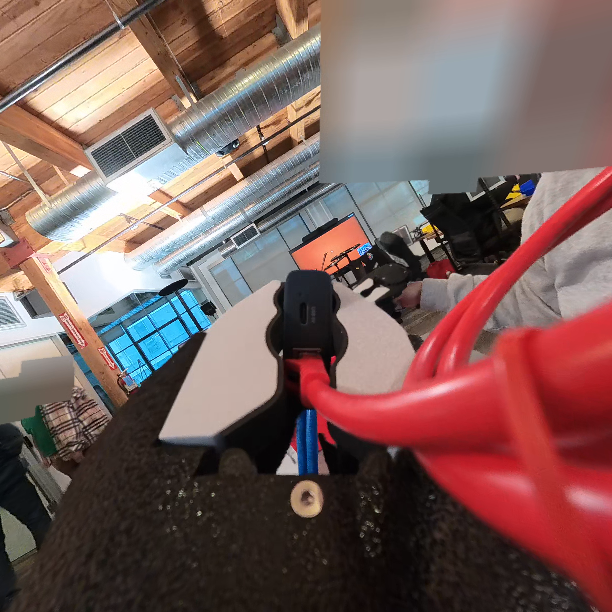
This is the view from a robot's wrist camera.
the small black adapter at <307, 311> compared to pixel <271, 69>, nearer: the small black adapter at <307, 311>
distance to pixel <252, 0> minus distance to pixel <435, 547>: 2.455 m
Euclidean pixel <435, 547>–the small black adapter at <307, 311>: 0.071 m
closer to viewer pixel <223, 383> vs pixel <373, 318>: pixel <223, 383>
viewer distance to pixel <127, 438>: 0.062 m
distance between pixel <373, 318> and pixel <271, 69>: 3.058 m
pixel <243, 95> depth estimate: 2.401 m
